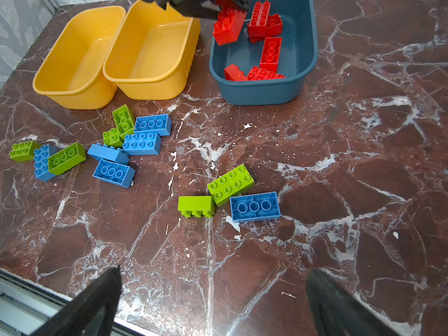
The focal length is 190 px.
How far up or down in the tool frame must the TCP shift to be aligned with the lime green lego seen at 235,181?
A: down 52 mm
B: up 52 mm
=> A
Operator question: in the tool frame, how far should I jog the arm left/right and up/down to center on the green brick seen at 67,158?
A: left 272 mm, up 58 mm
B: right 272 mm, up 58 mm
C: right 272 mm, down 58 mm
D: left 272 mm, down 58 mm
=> D
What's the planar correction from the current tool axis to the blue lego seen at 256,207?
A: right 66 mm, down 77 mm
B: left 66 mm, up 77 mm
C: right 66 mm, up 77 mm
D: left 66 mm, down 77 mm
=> A
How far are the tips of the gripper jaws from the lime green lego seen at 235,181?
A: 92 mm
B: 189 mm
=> B
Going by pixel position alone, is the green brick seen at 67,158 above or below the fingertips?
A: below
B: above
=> B
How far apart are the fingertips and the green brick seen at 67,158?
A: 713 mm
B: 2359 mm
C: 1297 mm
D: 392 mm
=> D
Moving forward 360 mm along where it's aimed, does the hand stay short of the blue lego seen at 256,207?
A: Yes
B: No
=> B
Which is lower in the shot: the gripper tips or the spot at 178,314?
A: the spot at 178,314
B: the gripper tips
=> A
